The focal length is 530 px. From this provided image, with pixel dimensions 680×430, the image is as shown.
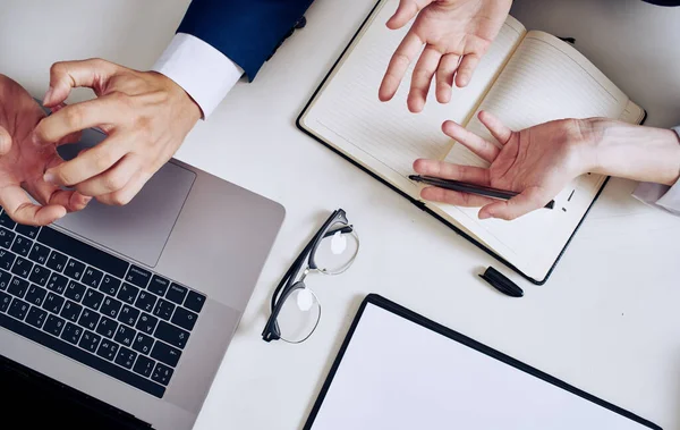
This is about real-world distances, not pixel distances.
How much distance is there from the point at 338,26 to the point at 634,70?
0.45m

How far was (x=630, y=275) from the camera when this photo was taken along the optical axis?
758 millimetres

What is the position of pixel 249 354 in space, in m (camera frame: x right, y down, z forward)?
(-0.12, 0.19, 0.73)

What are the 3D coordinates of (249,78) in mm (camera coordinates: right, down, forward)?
(-129, -194, 763)

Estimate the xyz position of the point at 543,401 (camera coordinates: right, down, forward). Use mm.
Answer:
(271, 247, 711)

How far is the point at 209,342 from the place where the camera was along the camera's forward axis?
2.27 ft

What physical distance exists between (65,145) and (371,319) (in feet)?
1.57

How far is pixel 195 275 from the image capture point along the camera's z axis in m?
0.71

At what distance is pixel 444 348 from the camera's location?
0.72 metres

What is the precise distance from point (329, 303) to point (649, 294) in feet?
1.49

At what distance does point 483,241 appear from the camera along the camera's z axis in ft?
2.39

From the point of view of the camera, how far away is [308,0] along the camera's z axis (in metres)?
0.78

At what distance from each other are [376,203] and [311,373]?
252 mm

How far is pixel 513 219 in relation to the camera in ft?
2.41

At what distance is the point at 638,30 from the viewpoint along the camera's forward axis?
81cm

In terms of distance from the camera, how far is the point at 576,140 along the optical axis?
728 millimetres

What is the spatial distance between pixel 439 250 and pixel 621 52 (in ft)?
1.35

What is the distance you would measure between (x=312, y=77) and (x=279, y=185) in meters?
0.17
